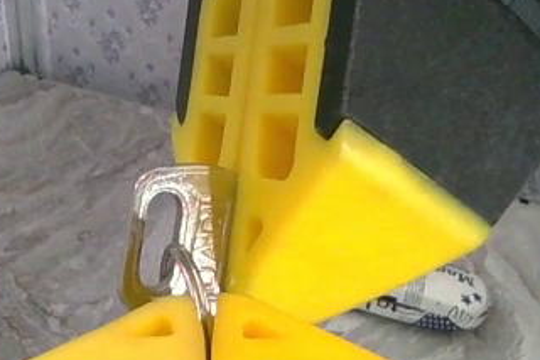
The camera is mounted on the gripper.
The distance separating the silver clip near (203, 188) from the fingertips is 2.3 centimetres.
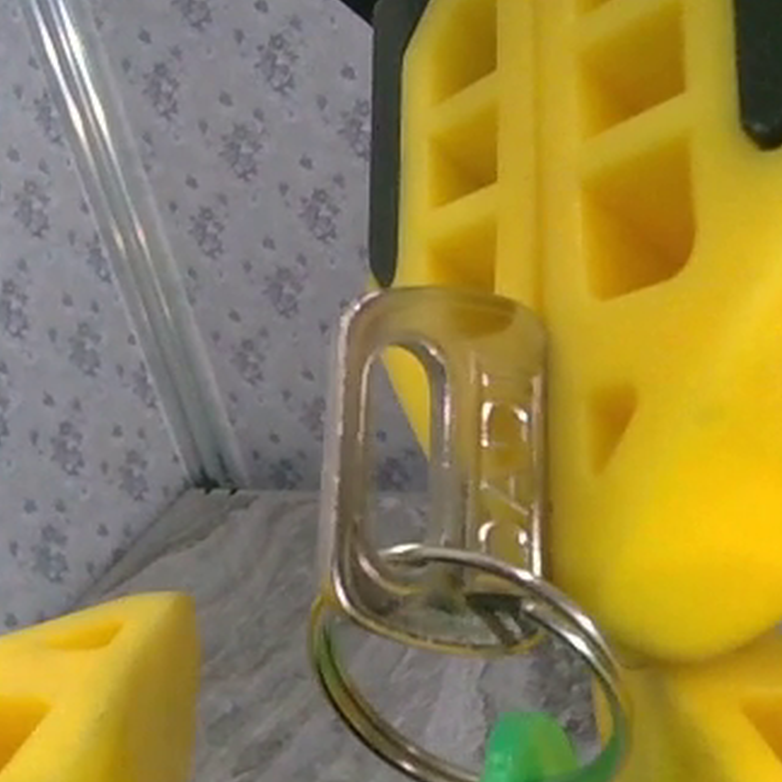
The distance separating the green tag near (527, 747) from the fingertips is 2.0 centimetres.
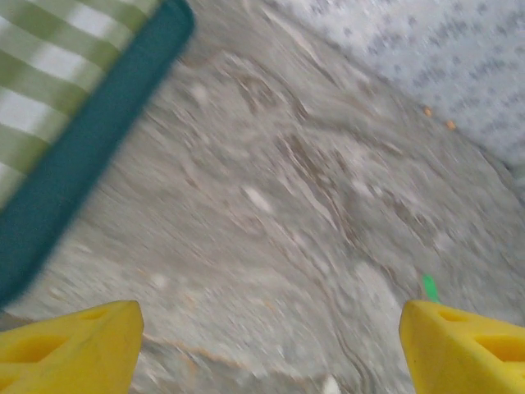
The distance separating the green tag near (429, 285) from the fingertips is 38.8 centimetres.
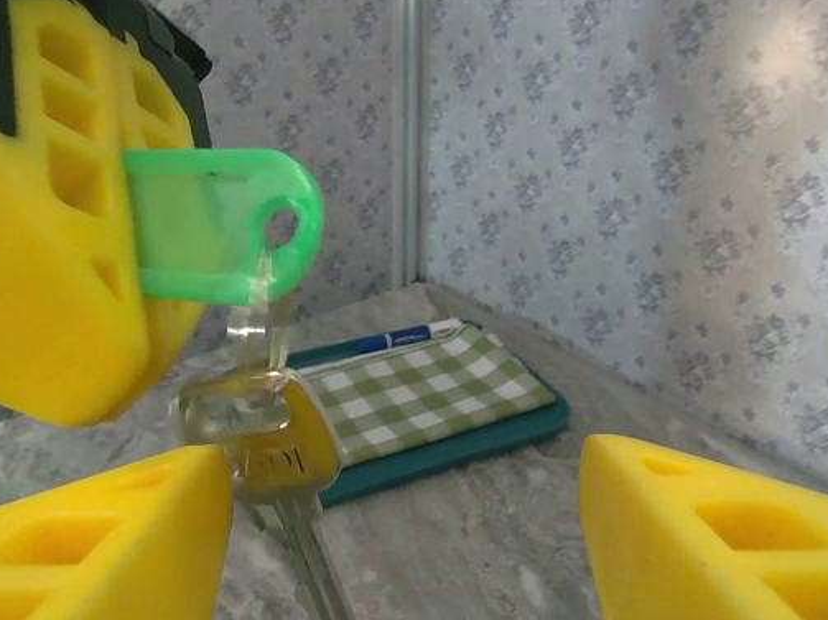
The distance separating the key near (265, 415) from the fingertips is 2.2 centimetres.
